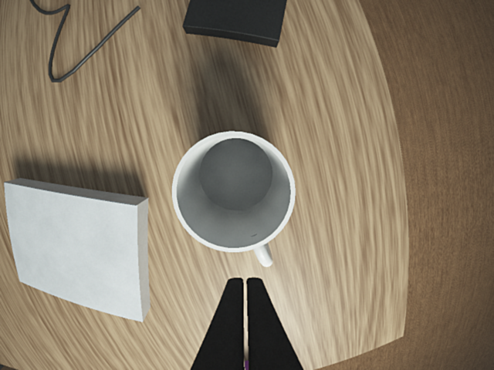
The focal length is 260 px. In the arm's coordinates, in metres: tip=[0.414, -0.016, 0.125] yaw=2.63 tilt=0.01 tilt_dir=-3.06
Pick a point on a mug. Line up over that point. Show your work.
Mug: at (234, 193)
Going straight down, the gripper lands at: (242, 194)
Offset right in the image ≈ -0.008 m
Offset up in the image ≈ 0.001 m
Image right, in the arm's axes = (cos(yaw), sin(yaw)) = (cos(2.63), sin(2.63)) = (-0.872, 0.490)
Image up, in the arm's axes = (-sin(yaw), cos(yaw)) = (-0.490, -0.872)
Move = offset right · image right + offset up · image up = -0.008 · (-0.872, 0.490) + 0.001 · (-0.490, -0.872) = (0.006, -0.005) m
New position = tip + move = (0.414, -0.016) + (0.006, -0.005) = (0.420, -0.021) m
Distance to move = √(0.006² + (-0.005)²) = 0.008 m
Lined up to begin with (within 0.02 m)? 0.008 < 0.02, so yes
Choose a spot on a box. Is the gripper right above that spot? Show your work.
Box: at (237, 20)
Going straight down, the gripper lands at: (242, 194)
Offset right in the image ≈ -0.002 m
Offset up in the image ≈ 0.182 m
Image right, in the arm's axes = (cos(yaw), sin(yaw)) = (cos(2.63), sin(2.63)) = (-0.872, 0.490)
Image up, in the arm's axes = (-sin(yaw), cos(yaw)) = (-0.490, -0.872)
Move = offset right · image right + offset up · image up = -0.002 · (-0.872, 0.490) + 0.182 · (-0.490, -0.872) = (-0.087, -0.160) m
New position = tip + move = (0.414, -0.016) + (-0.087, -0.160) = (0.327, -0.176) m
Distance to move = √((-0.087)² + (-0.160)²) = 0.182 m
Lined up (within 0.02 m)? 0.182 ≥ 0.02, so no
